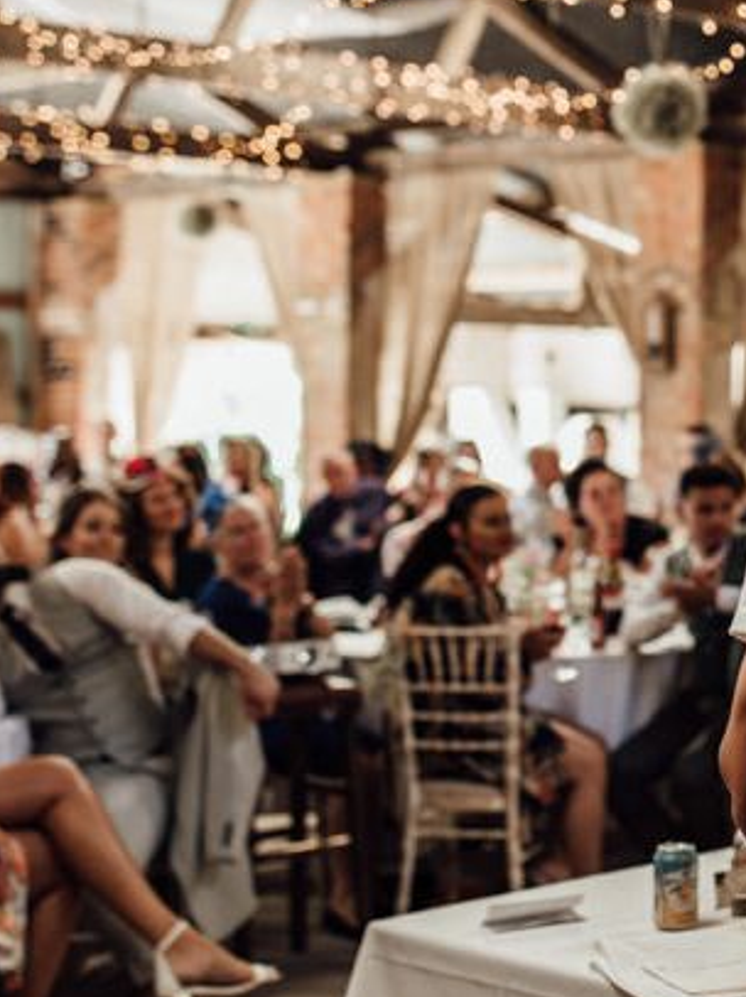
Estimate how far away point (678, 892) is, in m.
2.893
